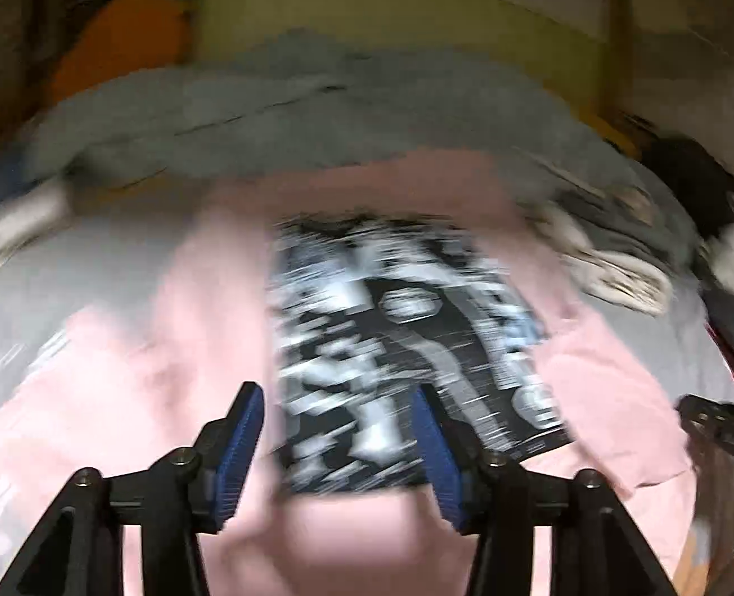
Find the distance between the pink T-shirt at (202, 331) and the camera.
about 24.0 centimetres
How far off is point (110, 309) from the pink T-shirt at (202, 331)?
about 9.5 centimetres
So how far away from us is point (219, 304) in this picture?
about 26.8 centimetres
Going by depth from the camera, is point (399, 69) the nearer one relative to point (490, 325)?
no
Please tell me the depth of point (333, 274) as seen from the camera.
about 31.8 centimetres
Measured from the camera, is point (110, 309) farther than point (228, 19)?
no
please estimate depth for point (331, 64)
about 73.3 centimetres
